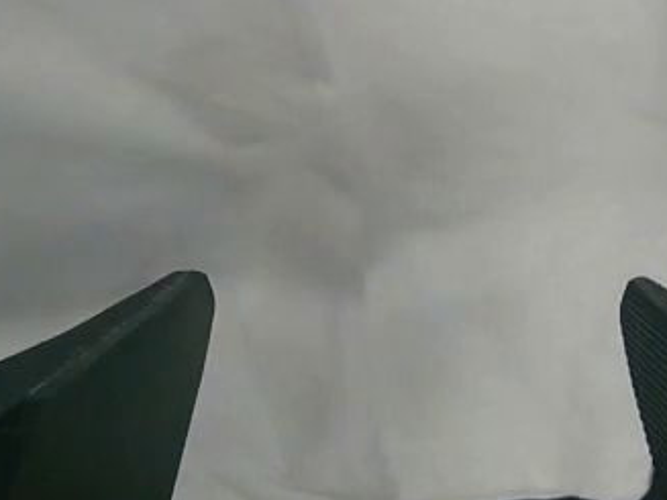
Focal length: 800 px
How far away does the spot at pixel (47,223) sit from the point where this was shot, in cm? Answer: around 18.4 centimetres
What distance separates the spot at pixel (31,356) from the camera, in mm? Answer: around 106 millimetres
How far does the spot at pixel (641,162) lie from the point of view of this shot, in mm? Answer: around 201 millimetres
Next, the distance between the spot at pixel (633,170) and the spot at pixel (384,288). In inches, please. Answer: around 2.8 inches
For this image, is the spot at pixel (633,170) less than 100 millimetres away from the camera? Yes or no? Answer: no
